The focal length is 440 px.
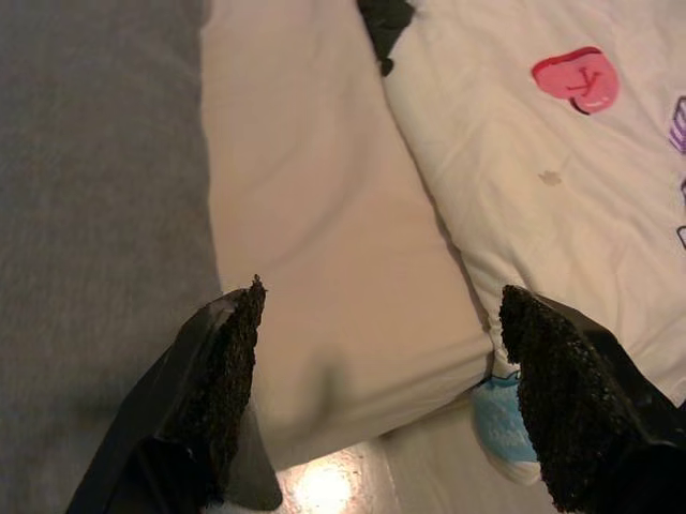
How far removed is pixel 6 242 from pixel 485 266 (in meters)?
0.28

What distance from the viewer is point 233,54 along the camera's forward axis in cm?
37.7

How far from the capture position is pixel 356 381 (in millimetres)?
293

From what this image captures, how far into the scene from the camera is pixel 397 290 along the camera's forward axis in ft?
1.04

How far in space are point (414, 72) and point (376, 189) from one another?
0.371 ft

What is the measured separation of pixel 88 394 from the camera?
162mm

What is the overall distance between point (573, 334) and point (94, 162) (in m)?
0.20

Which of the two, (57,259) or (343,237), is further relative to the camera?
(343,237)

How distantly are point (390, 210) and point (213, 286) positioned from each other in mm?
174

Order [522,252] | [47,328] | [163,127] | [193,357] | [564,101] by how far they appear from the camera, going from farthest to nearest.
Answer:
[564,101] → [522,252] → [163,127] → [47,328] → [193,357]

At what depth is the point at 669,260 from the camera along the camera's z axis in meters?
0.32

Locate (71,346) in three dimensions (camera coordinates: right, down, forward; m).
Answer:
(-0.104, 0.036, 0.164)

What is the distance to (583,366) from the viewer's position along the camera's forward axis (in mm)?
77

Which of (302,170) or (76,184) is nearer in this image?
(76,184)

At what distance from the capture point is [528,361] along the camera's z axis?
9.8 centimetres

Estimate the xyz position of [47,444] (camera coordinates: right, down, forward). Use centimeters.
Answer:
(-10.8, 7.0, 15.7)

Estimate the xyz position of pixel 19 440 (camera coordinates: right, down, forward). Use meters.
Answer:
(-0.117, 0.068, 0.155)

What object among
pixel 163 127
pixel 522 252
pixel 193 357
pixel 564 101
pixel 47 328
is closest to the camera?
pixel 193 357

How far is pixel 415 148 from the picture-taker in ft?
1.17

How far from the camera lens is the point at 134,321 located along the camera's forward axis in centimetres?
17.4

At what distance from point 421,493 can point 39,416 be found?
0.62m

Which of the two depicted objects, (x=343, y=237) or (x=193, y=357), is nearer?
(x=193, y=357)

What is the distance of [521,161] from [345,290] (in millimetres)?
167
